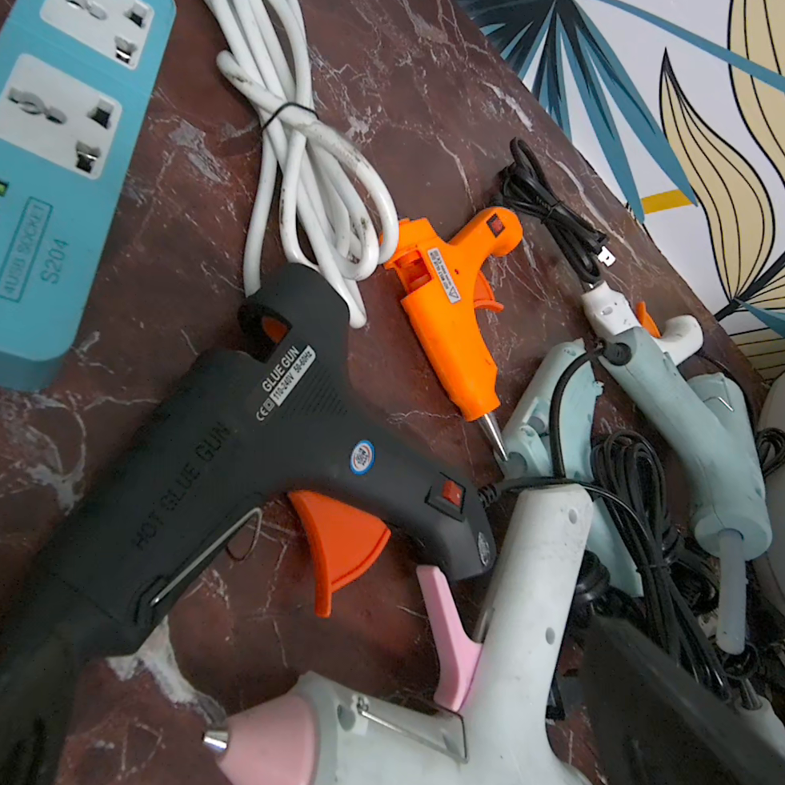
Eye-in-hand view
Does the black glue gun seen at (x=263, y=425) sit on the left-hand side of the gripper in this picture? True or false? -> true
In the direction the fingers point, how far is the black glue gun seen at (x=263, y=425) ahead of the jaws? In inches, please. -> The black glue gun seen at (x=263, y=425): 3.4 inches.
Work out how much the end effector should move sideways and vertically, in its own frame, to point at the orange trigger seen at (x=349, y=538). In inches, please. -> Move the gripper 0.3 inches right and 2.7 inches down.
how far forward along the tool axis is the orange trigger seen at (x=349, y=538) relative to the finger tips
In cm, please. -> 8.9 centimeters from the fingertips.
